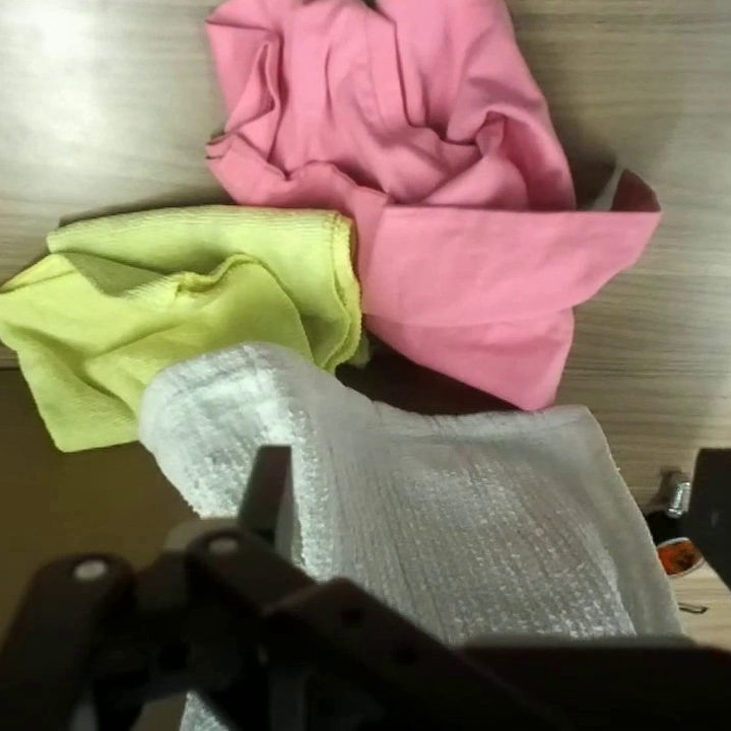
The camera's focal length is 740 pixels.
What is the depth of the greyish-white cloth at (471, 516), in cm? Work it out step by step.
True span ≈ 21.7 cm
Edge pixels: (152, 453), (653, 552)
Span in the image = sqrt((653 - 152)^2 + (552 - 453)^2) = 511 px
Depth = focal length * true span / span in the image = 740 * 21.7 / 511 = 31.4 cm
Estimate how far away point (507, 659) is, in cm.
9.3
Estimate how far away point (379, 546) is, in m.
0.295
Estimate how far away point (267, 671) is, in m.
0.098
